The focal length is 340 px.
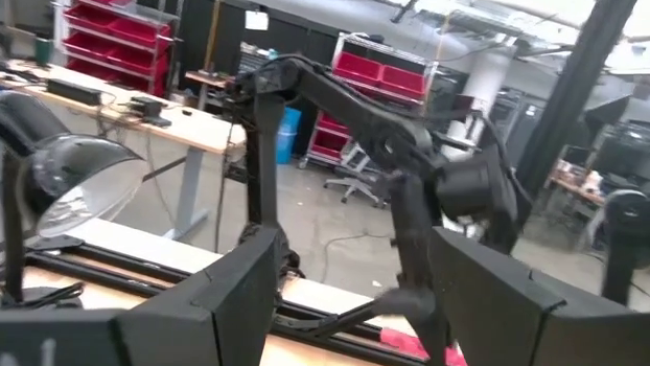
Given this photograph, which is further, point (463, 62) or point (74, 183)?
point (463, 62)

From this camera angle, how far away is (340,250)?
2.714m

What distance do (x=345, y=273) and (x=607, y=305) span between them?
244.1 centimetres

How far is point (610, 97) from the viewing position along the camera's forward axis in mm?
3829

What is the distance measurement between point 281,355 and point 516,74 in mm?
4869

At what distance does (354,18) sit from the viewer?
14.456 ft

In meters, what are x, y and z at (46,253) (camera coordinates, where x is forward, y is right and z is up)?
(0.580, -0.482, -0.122)

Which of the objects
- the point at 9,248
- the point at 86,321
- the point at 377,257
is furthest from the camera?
the point at 377,257

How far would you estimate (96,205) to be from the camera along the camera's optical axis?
1.366 feet

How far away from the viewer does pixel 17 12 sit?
13.849 ft

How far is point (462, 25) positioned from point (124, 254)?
4807 mm

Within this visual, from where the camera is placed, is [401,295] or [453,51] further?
[453,51]

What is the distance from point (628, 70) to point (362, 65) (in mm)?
2995

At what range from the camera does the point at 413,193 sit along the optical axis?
1.227 ft

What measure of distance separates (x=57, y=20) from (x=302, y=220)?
153.21 inches

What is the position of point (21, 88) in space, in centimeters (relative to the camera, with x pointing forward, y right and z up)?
(172.4, -155.2, 48.4)

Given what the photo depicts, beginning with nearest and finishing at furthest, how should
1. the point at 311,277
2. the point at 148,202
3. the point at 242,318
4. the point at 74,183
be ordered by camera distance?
the point at 242,318 < the point at 74,183 < the point at 311,277 < the point at 148,202

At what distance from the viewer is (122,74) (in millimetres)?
4134

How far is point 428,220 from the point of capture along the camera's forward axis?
1.221ft

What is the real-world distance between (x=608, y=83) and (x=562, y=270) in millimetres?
2203

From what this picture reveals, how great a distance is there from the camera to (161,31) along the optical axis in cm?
403.4

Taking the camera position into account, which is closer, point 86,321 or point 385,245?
point 86,321

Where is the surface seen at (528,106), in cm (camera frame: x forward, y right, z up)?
(439.2, 266.3, 100.7)
